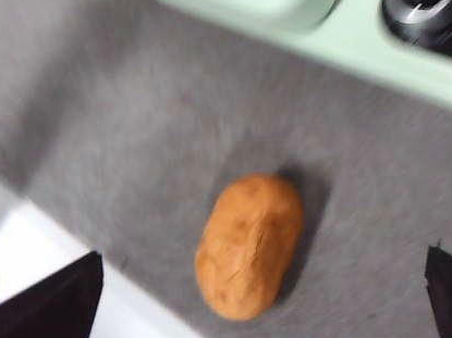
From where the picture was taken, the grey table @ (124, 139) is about 405mm away.
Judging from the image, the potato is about 93mm long.
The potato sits 287mm from the camera.
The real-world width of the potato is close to 58mm.
